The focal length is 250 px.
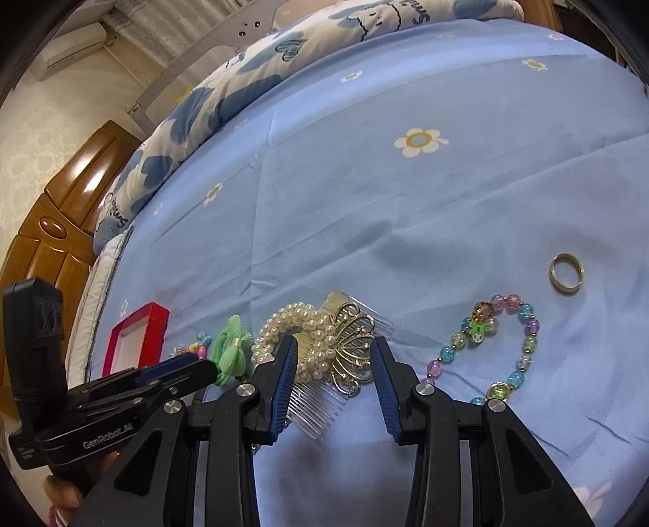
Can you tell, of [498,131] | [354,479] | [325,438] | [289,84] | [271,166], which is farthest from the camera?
[289,84]

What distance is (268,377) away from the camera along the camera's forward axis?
9.1 centimetres

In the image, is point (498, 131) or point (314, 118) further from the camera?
point (314, 118)

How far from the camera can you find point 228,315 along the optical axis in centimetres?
21.1

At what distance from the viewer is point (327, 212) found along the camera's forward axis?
0.684ft

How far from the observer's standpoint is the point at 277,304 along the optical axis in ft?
0.616

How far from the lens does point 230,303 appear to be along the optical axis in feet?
0.711

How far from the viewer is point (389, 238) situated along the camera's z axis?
0.166 meters

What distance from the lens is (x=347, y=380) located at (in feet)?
0.431

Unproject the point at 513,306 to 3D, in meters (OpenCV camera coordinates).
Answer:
(0.096, 0.015, 0.105)

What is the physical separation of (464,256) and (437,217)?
3.6cm

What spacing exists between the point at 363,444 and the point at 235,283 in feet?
0.586

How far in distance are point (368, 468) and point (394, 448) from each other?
1.8 centimetres

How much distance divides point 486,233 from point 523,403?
0.331ft

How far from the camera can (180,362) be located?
0.554 feet

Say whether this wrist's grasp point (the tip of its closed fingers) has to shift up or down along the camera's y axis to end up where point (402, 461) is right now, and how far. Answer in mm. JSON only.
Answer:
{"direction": "down", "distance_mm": 54}

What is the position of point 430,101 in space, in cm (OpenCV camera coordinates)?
(11.8, -20.9, 22.2)

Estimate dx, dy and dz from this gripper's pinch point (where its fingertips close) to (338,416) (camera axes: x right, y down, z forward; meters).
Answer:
(0.003, 0.040, -0.004)

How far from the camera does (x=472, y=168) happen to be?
15.8 cm

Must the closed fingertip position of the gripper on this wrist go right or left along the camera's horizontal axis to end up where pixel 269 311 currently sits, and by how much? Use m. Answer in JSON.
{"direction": "left", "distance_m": 0.047}

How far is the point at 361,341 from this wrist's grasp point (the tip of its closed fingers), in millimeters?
18

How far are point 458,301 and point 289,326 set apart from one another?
10.6 cm

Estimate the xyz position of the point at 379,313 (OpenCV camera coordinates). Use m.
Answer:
(0.029, 0.021, 0.145)

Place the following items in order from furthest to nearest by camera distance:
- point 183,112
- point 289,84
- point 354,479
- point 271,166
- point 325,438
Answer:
1. point 183,112
2. point 289,84
3. point 271,166
4. point 325,438
5. point 354,479

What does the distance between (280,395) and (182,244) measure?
0.352 m

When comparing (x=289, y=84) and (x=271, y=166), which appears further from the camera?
(x=289, y=84)
